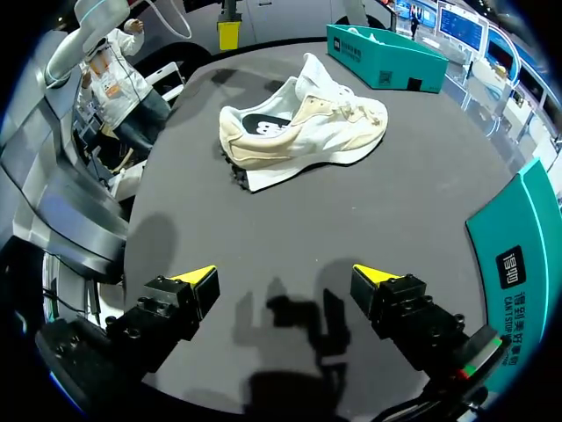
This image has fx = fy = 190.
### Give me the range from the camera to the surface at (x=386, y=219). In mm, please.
229mm

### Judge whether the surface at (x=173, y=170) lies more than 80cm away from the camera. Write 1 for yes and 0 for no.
0

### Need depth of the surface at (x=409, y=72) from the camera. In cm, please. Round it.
34cm

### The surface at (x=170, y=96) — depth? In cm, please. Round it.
146cm

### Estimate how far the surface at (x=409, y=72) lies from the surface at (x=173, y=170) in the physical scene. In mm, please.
651mm

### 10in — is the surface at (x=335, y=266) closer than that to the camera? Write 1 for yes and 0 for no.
1

